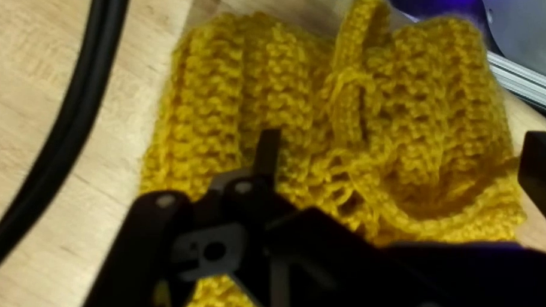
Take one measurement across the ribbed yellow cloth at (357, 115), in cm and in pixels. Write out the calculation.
True span ≈ 13.7 cm
Edge pixels: (171, 74), (511, 150)
Span in the image = sqrt((511 - 171)^2 + (150 - 74)^2) = 348 px
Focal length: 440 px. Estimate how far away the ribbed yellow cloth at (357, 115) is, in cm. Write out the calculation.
Distance from the camera = focal length * true span / span in the image = 440 * 13.7 / 348 = 17.3 cm
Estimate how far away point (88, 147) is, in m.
0.200
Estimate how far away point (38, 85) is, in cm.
19.6
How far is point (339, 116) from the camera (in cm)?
16.4
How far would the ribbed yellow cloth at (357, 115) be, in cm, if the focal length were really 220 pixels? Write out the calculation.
Distance from the camera = focal length * true span / span in the image = 220 * 13.7 / 348 = 8.7 cm
